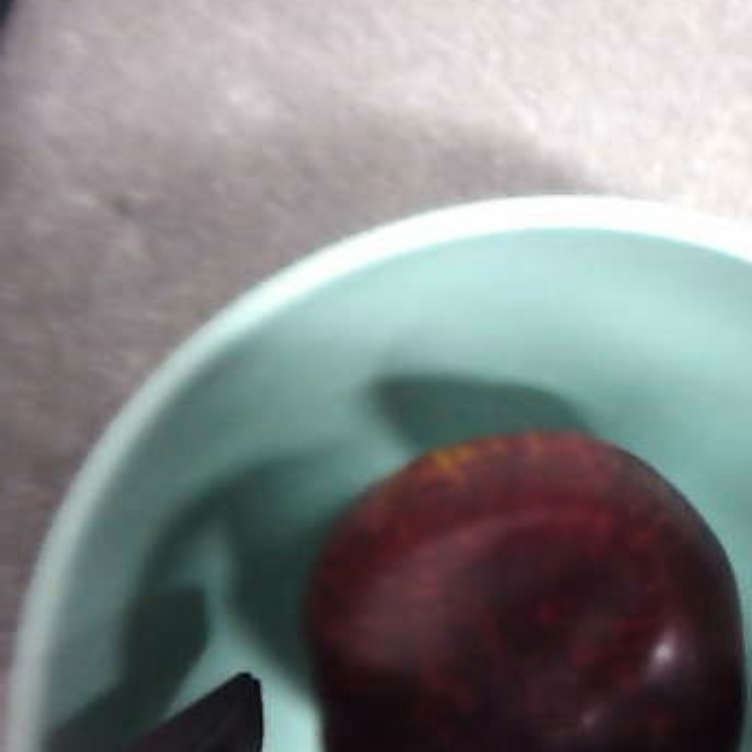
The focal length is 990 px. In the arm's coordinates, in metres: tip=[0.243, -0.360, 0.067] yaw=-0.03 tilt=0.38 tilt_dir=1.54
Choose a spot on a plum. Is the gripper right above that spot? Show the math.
Plum: at (527, 678)
Where the gripper would land: (531, 696)
Gap right in the image ≈ 0.000 m
Gap up in the image ≈ 0.006 m
Image right, in the arm's axes = (cos(yaw), sin(yaw)) = (cos(-0.03), sin(-0.03)) = (1.000, -0.030)
Image up, in the arm's axes = (-sin(yaw), cos(yaw)) = (0.030, 1.000)
Move = gap right × image right + gap up × image up = 0.000 × (1.000, -0.030) + 0.006 × (0.030, 1.000) = (0.000, 0.006) m
New position = tip + move = (0.243, -0.360) + (0.000, 0.006) = (0.243, -0.354) m
Length of the move = √(0.000² + 0.006²) = 0.006 m
Lined up (within 0.02 m)? 0.006 < 0.02, so yes
